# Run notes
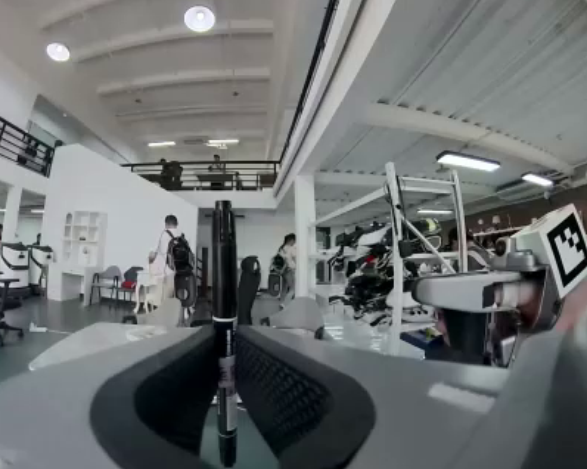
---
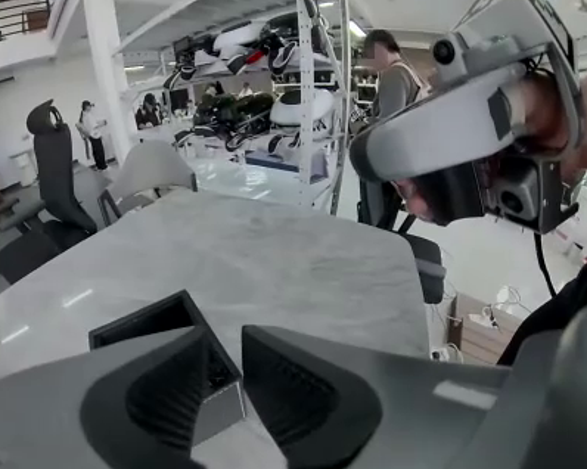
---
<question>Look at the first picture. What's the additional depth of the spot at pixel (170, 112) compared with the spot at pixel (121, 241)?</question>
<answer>283 centimetres</answer>
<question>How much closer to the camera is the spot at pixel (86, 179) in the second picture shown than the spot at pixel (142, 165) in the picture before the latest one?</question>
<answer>255 centimetres</answer>
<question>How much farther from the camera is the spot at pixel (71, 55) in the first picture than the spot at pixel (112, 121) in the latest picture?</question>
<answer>130 centimetres</answer>
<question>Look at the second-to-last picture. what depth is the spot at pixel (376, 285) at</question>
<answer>187 centimetres</answer>
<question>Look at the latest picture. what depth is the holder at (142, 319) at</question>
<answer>14 centimetres</answer>
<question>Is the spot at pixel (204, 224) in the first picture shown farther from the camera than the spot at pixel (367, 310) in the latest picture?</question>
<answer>Yes</answer>
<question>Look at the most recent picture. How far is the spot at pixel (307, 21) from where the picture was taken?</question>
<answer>67 centimetres</answer>
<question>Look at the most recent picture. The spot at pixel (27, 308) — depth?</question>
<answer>20 centimetres</answer>
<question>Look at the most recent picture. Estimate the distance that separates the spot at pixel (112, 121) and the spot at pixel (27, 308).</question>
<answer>236 centimetres</answer>
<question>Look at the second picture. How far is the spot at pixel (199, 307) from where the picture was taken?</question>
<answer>30 centimetres</answer>
